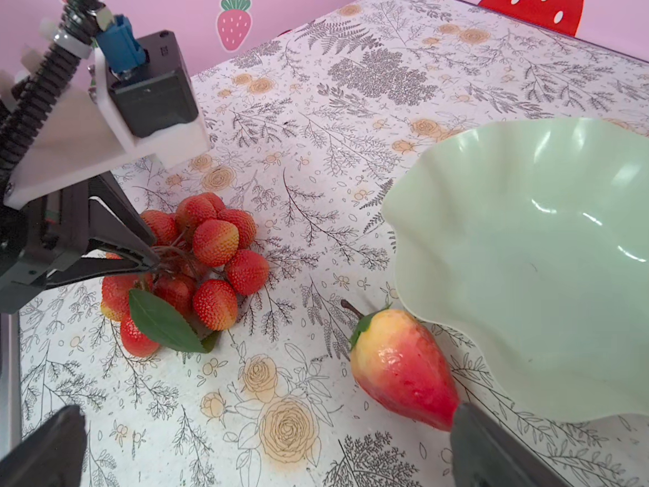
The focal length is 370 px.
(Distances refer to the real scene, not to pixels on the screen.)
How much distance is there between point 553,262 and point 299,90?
353 millimetres

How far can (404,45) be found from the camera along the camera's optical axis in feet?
1.810

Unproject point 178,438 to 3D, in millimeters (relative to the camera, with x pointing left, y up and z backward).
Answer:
(105, -129, -263)

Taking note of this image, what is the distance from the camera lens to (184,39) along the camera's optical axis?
1.918ft

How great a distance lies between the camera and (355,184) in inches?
15.63

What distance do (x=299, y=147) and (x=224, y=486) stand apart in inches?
12.65

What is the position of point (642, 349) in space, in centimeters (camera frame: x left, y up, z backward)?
(-19.8, -6.1, -27.7)

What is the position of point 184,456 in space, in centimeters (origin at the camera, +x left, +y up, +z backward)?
(9.8, -13.6, -25.6)

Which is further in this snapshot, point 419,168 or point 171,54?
point 419,168

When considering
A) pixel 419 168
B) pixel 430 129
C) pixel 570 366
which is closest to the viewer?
pixel 570 366

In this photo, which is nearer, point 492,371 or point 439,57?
point 492,371

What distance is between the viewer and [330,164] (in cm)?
41.9

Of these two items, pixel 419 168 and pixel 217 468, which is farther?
pixel 419 168

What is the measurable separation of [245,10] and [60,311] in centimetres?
54.0

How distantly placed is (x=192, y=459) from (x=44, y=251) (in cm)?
18.4

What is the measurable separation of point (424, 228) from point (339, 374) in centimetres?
12.7

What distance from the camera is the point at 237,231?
0.304 meters

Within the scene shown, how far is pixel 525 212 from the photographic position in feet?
1.125

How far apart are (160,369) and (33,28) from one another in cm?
49.3

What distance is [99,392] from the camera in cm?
28.3

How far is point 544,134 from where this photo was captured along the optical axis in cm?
32.8

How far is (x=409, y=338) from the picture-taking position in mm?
235

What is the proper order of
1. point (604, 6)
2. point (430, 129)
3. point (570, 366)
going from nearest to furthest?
point (570, 366), point (430, 129), point (604, 6)
